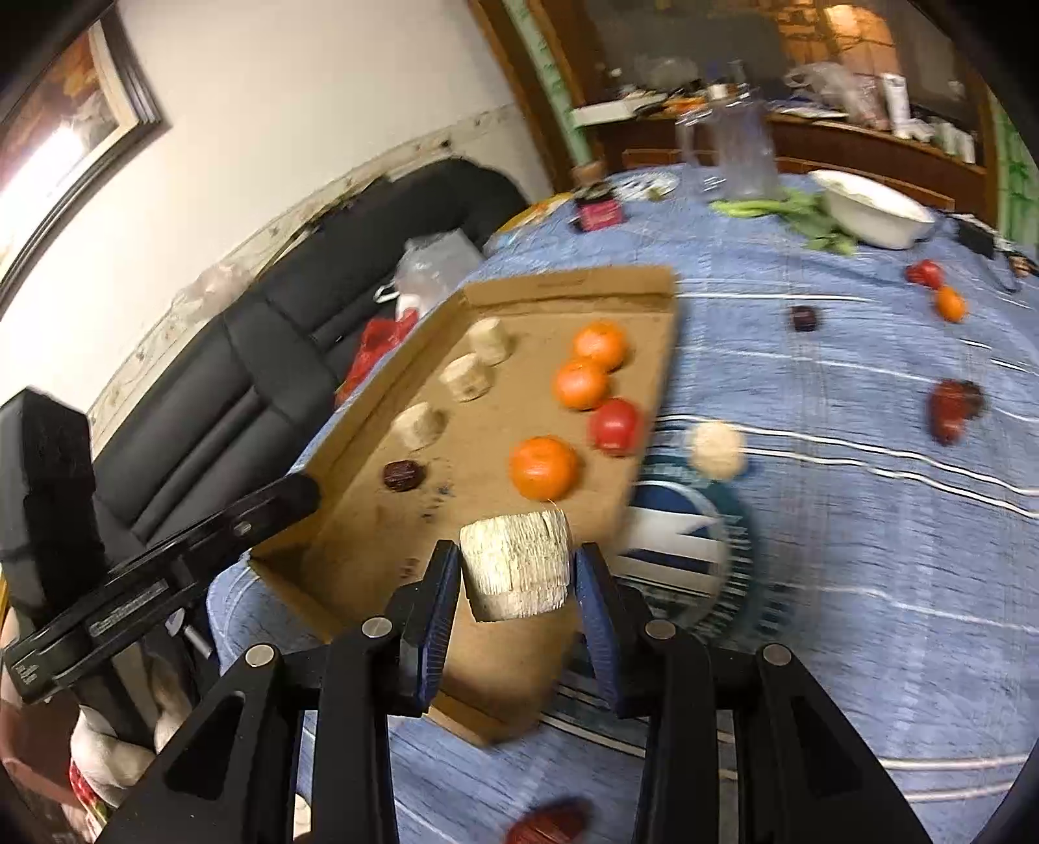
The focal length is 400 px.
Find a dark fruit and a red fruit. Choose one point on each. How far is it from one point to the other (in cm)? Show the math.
Dark fruit: at (806, 319), depth ≈ 21.2 cm
Red fruit: at (615, 426), depth ≈ 19.4 cm
Difference across the image ≈ 17.2 cm
Depth difference = 21.2 - 19.4 = 1.8 cm
Distance = √(difference across the image² + depth difference²) = √(17.2² + 1.8²) = 17.3 cm
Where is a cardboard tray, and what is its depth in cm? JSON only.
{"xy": [650, 286], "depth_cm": 27.0}
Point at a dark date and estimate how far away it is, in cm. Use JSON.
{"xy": [403, 476], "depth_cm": 23.9}
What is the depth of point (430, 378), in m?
0.331
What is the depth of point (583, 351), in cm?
24.5
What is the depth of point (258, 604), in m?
0.218
